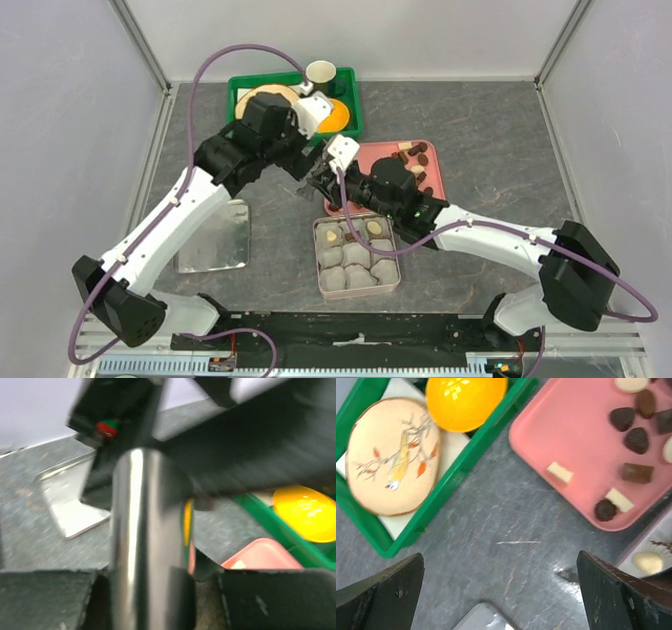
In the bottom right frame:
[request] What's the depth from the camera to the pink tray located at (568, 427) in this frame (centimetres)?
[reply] The z-distance from the camera to the pink tray located at (568, 427) is 38.2 cm.
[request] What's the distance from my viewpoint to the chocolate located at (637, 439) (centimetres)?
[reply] The camera sees the chocolate located at (637, 439) at a depth of 33.9 cm.
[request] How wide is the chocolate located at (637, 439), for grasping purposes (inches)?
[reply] Edge to edge, the chocolate located at (637, 439) spans 1.2 in.
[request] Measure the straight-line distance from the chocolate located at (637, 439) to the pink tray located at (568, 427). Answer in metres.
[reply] The straight-line distance between the chocolate located at (637, 439) and the pink tray located at (568, 427) is 0.093 m.
